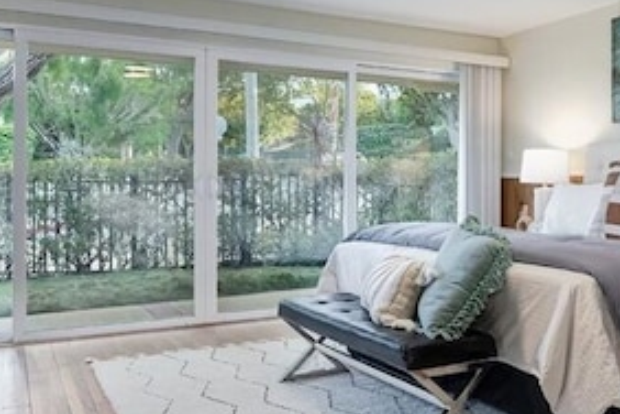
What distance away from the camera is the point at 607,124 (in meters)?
4.77

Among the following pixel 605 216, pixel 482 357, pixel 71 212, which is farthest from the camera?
pixel 71 212

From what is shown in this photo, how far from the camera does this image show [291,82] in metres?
5.31

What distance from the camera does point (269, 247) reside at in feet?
17.4

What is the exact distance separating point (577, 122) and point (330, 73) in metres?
2.01

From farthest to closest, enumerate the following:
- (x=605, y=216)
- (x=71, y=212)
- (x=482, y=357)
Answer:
(x=71, y=212)
(x=605, y=216)
(x=482, y=357)

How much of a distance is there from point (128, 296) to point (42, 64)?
1649 mm

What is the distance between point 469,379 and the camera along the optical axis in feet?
8.81

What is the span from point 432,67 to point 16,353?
374 centimetres

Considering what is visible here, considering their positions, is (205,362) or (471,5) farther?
(471,5)

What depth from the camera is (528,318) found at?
8.06 feet

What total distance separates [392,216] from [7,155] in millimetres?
2877

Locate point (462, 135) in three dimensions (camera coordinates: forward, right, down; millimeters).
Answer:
(5807, 1372, -635)

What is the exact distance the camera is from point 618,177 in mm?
3771

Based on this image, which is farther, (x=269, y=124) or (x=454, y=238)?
(x=269, y=124)

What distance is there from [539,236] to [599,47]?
88.9 inches

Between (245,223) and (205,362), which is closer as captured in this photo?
(205,362)

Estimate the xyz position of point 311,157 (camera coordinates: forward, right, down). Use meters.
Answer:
(5.41, 0.04, -0.40)

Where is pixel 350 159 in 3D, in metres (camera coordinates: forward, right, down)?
(5.46, 0.36, -0.39)

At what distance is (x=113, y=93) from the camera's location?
192 inches

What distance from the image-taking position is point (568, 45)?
202 inches

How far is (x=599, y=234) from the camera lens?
3.71 meters

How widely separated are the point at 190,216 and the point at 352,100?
1582 mm
